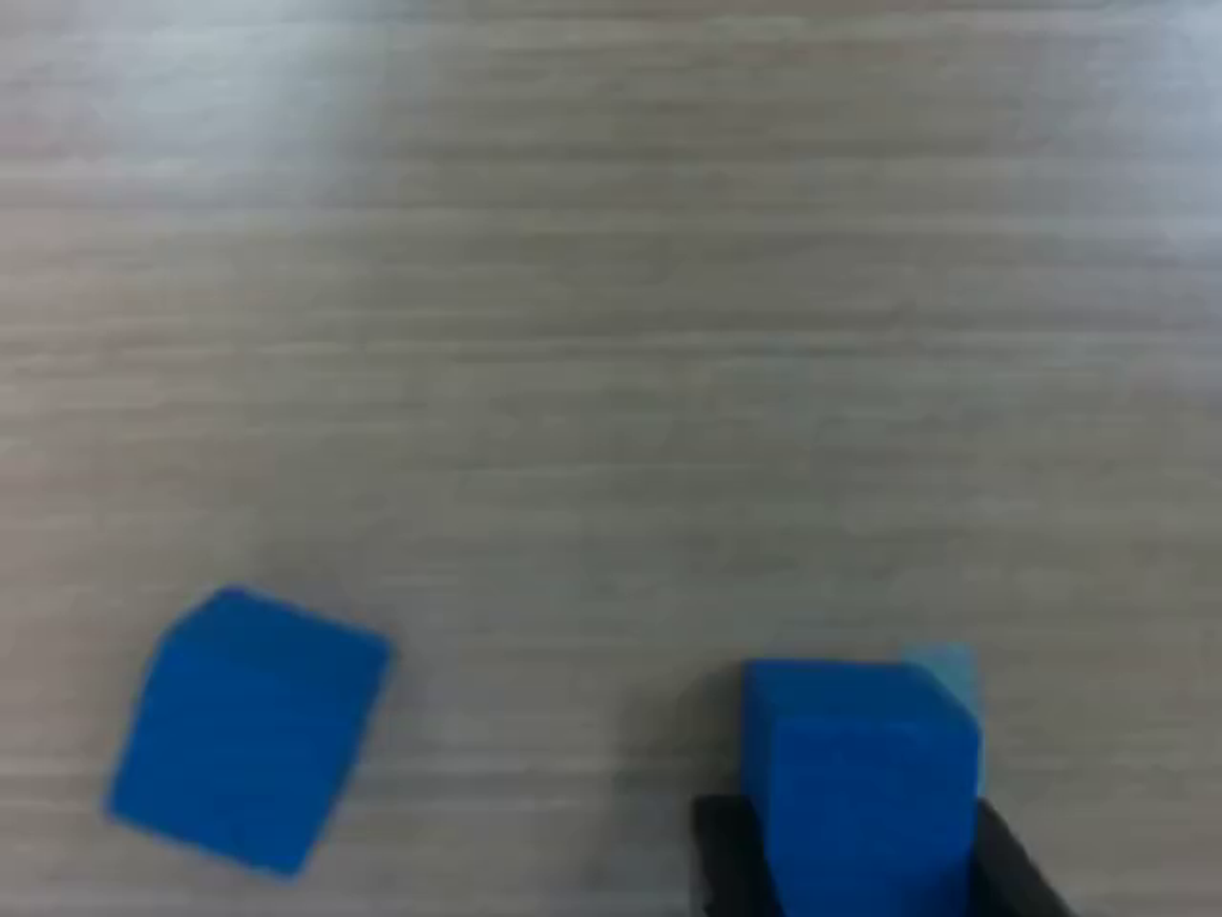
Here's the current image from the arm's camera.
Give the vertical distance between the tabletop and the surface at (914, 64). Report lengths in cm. 0.0
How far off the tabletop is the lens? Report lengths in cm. 16.2
